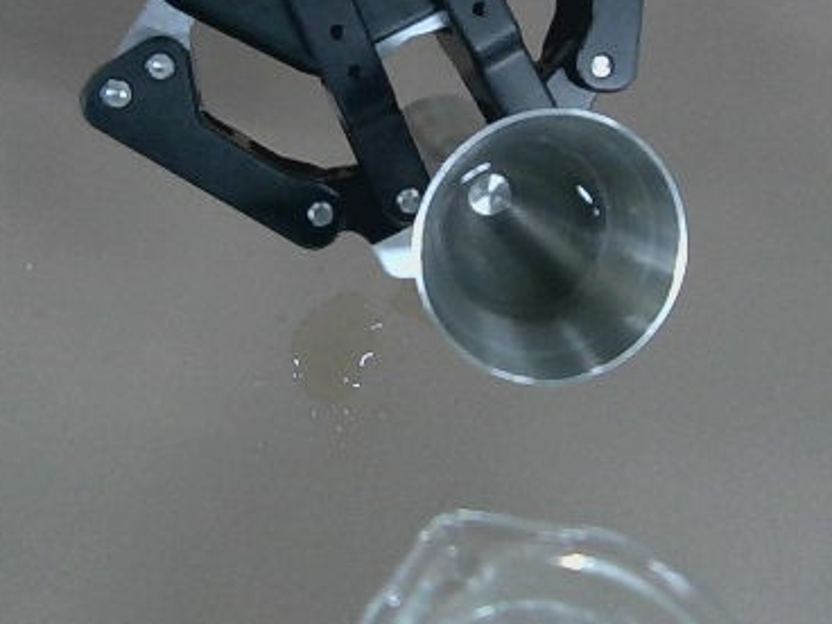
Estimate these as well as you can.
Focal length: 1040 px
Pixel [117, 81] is 18.0 cm above the table.
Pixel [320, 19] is 18.0 cm above the table.
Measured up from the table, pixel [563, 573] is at 0.0 cm.
